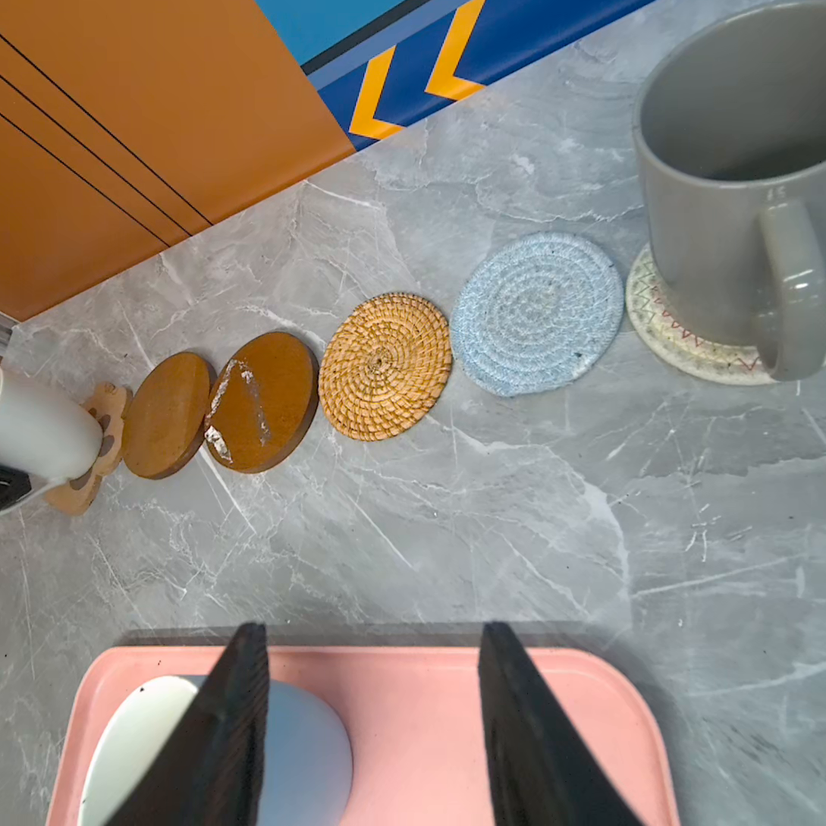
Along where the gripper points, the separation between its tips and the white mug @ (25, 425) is 29.3 centimetres.
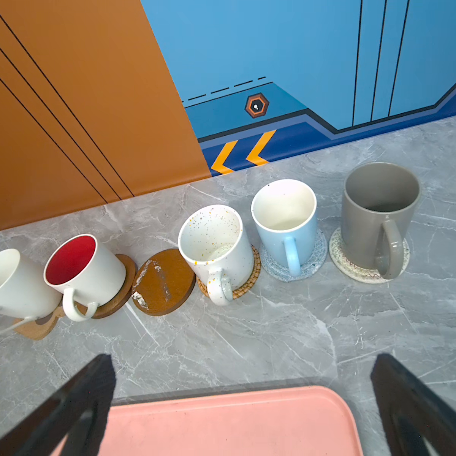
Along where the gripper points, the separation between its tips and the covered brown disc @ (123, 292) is 27.1 centimetres.
